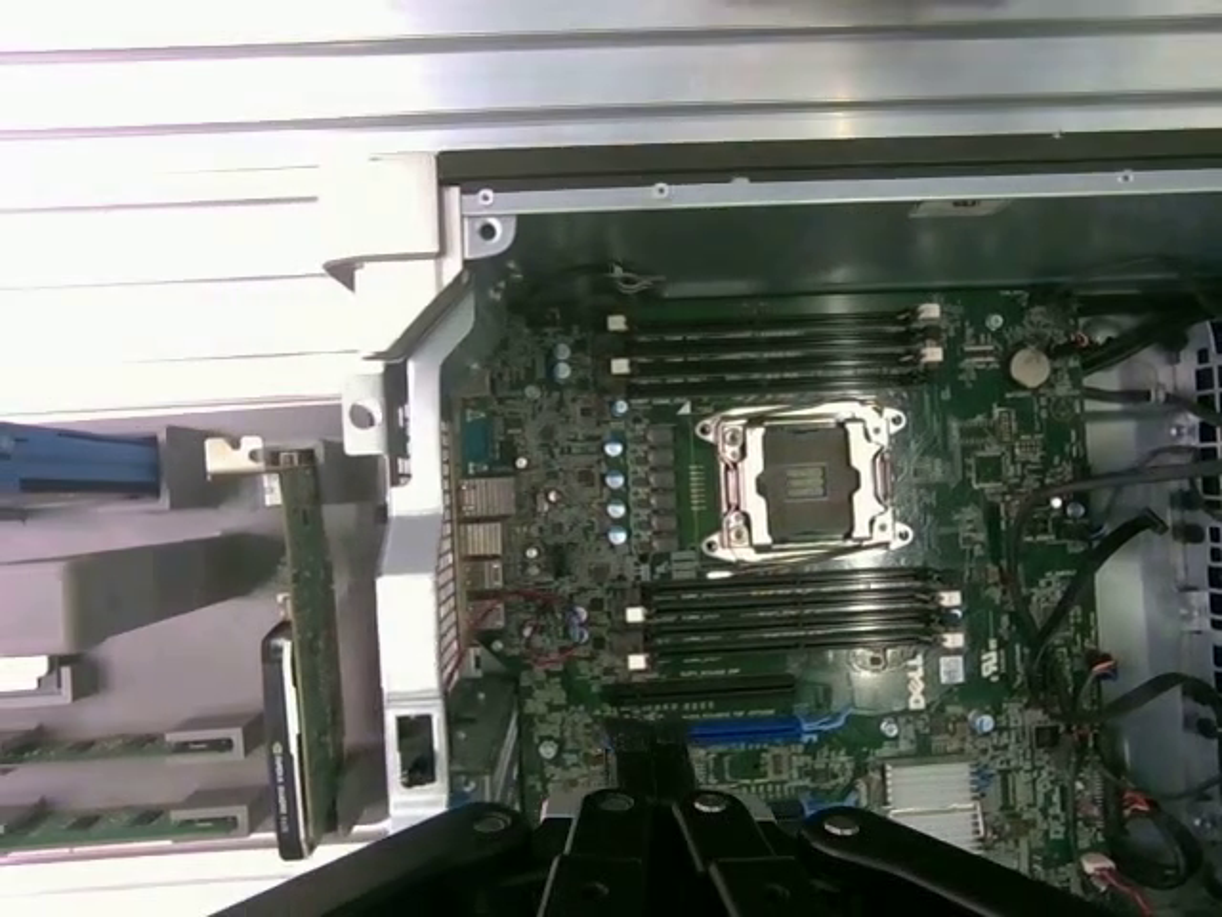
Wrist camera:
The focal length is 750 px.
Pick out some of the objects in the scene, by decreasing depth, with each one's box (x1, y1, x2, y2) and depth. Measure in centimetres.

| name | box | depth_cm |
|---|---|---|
| green computer motherboard | [451, 290, 1098, 886] | 35.9 |
| blue plastic part | [460, 415, 495, 472] | 35.3 |
| blue plastic part | [687, 709, 852, 747] | 35.2 |
| blue plastic part | [0, 424, 160, 497] | 25.9 |

